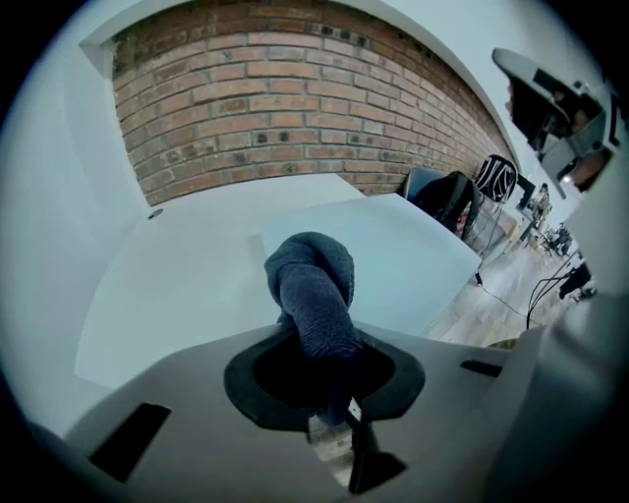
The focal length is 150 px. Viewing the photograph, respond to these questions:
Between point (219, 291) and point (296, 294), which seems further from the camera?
point (219, 291)

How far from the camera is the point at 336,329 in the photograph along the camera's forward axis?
0.241ft

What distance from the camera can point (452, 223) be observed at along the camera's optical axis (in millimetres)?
669

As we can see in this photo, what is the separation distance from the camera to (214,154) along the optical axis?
399 millimetres

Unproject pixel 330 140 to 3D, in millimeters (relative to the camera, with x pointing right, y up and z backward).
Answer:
(54, 430, -501)

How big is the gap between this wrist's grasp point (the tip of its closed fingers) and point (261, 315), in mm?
124

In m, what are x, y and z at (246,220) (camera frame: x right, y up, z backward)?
(-0.173, 0.074, -0.340)

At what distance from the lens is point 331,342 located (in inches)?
2.72

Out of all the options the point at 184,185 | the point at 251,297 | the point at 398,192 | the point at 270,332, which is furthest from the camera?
the point at 398,192

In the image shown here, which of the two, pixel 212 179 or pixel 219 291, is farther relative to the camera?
pixel 212 179

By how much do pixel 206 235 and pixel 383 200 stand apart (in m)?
0.409

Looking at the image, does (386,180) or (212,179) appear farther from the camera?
(386,180)

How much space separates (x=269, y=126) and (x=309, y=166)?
0.212 meters

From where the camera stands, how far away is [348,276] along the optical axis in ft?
0.339

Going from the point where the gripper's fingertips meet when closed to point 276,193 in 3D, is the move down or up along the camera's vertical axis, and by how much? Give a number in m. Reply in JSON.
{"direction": "up", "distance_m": 0.237}

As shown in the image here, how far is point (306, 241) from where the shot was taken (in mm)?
111

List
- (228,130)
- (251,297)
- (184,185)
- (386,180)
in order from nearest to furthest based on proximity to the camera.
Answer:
(251,297) < (228,130) < (184,185) < (386,180)

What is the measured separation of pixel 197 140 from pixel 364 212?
573 mm

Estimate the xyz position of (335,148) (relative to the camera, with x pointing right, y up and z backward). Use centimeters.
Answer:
(7.6, 41.3, -52.9)

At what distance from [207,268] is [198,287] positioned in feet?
0.132

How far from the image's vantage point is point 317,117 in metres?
0.427

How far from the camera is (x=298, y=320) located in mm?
82

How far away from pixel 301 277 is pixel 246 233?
26.6 centimetres

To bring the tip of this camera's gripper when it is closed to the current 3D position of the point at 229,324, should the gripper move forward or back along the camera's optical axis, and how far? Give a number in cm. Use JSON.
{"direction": "forward", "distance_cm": 6.9}

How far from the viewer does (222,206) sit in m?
0.385

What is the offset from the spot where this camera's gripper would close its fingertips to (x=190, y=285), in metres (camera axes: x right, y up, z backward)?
(-0.232, -0.008, -0.103)

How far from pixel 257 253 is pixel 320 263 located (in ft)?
0.654
